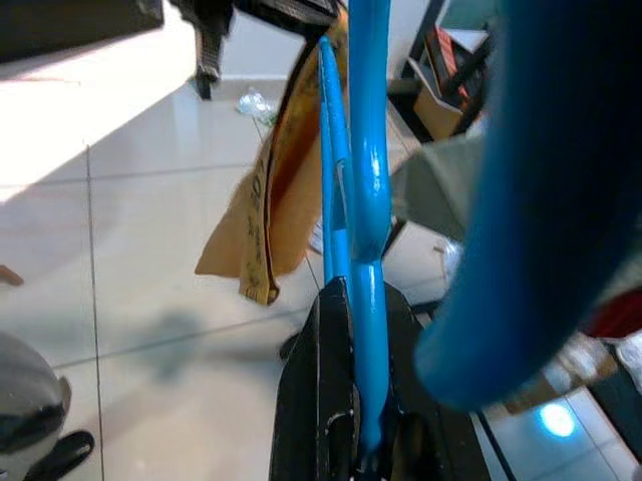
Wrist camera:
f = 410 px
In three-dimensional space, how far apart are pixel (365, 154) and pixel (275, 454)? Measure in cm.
About 4.9 cm
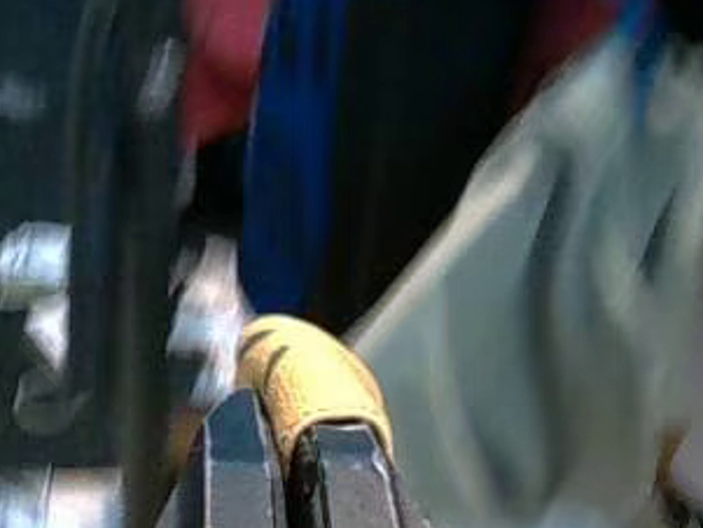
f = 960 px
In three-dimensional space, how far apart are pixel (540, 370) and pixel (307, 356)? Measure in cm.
About 25.0 cm
